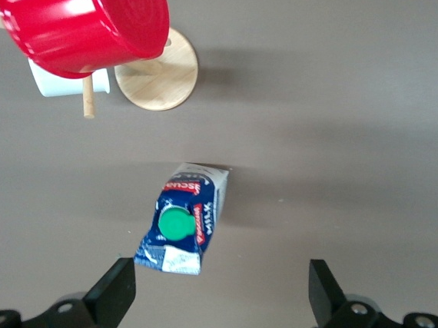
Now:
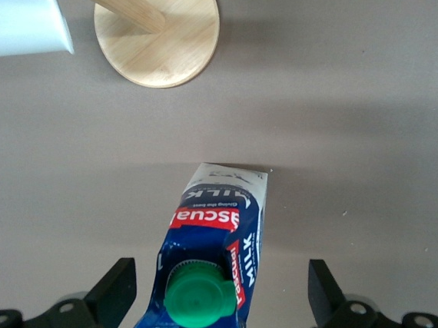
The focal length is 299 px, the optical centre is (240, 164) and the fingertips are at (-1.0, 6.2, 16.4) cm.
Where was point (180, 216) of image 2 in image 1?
[167, 185]
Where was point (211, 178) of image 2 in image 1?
[188, 170]
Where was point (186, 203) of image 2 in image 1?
[171, 179]
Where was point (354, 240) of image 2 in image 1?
[288, 219]
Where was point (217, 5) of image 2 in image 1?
[196, 59]
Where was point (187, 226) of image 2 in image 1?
[172, 189]
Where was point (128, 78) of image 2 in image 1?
[135, 103]
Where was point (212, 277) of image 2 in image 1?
[183, 213]
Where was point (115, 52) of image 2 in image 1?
[127, 86]
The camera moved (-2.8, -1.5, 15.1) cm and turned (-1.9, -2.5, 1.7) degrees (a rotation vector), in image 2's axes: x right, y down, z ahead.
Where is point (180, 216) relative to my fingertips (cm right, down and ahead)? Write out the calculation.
Same point in image 1: (167, 185)
Lens distortion: small
Without the rotation = (167, 185) rotated by (1.9, 2.5, -1.7) degrees = (181, 177)
Disparity in y = 177 - 216 = -39 px
Pixels from centre = 177 - 164 = 13 px
Depth = (focal length * move down - pixels from centre * move ahead) / disparity = (299 * (-1.5) - 13 * 15.1) / (-39) = (-448.5 - 196.3) / (-39) = -644.8 / (-39) = 16.5 cm
Right of the camera = (x - centre x) * depth / focal length = (180 - 240) * 16.5 / 299 = -3.3 cm
Down from the camera = (y - centre y) * depth / focal length = (216 - 164) * 16.5 / 299 = 2.9 cm
From the fingertips = (right, down, depth) - fingertips = (-3.3, 2.9, 16.5) - (-1.0, 6.2, 16.4) = (-2.3, -3.3, 0.1) cm
Is that point where the fingertips would close? no
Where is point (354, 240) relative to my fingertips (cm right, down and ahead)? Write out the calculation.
Same point in image 1: (288, 219)
Lens distortion: small
Without the rotation = (288, 219) rotated by (1.9, 2.5, -1.7) degrees = (303, 208)
Disparity in x = 303 - 354 = -51 px
Pixels from centre = 303 - 240 = 63 px
Depth = (focal length * move right - pixels from centre * move ahead) / disparity = (299 * (-2.8) - 63 * 15.1) / (-51) = (-837.2 - 951.3) / (-51) = -1788.5 / (-51) = 35.1 cm
Right of the camera = (x - centre x) * depth / focal length = (354 - 240) * 35.1 / 299 = 13.4 cm
Down from the camera = (y - centre y) * depth / focal length = (240 - 164) * 35.1 / 299 = 8.9 cm
From the fingertips = (right, down, depth) - fingertips = (13.4, 8.9, 35.1) - (-1.0, 6.2, 16.4) = (14.4, 2.7, 18.7) cm
Is that point where the fingertips would close? no
